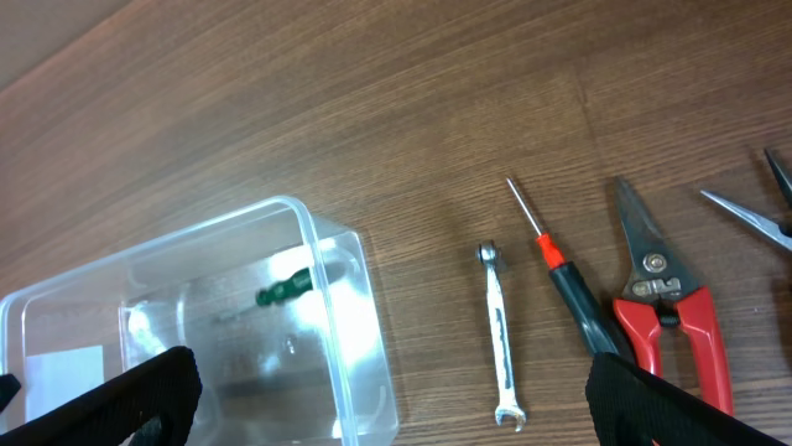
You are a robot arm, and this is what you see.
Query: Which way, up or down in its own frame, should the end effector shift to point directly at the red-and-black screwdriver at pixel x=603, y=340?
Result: down
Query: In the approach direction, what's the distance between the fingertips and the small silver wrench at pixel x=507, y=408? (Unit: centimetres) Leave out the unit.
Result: 12.3
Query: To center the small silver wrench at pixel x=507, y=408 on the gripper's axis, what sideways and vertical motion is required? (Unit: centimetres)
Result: right: 7.8 and down: 15.6
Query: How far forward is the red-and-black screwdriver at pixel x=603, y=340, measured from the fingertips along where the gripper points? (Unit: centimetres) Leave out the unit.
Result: 12.1
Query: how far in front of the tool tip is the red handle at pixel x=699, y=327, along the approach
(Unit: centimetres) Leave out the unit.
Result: 11.4
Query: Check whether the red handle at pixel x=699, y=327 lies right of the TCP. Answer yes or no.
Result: yes
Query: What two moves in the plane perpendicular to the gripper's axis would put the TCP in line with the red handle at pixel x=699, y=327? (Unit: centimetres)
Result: right: 17.7 and down: 8.0
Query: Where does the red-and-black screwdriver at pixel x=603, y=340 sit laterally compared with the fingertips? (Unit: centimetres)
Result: right: 12.8
